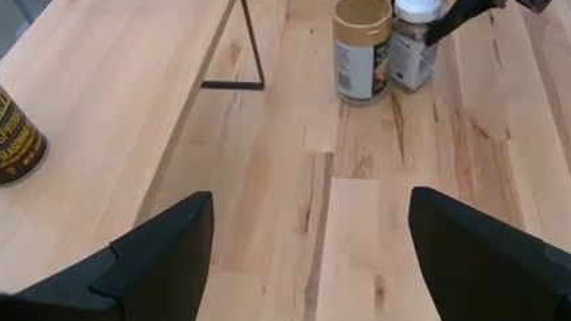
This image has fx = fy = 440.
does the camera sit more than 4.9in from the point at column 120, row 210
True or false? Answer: True.
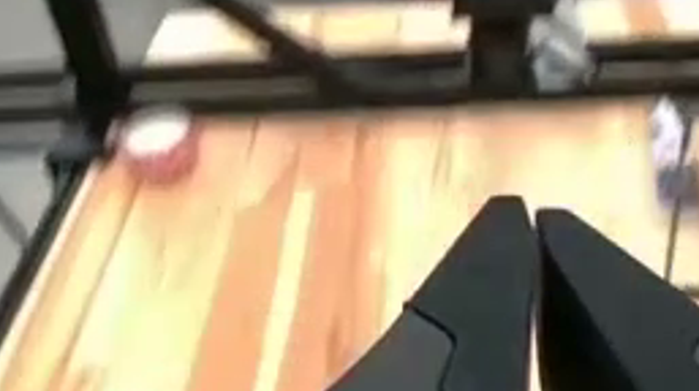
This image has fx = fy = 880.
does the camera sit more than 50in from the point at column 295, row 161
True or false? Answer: False.
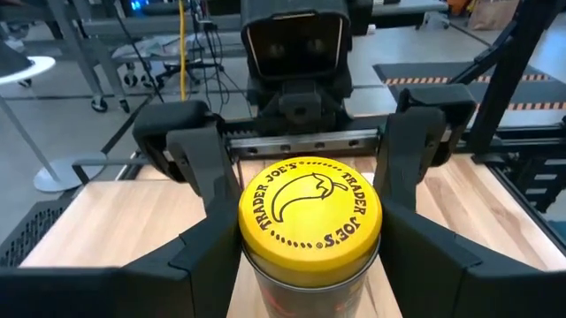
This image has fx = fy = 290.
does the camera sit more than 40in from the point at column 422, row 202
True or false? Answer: False.
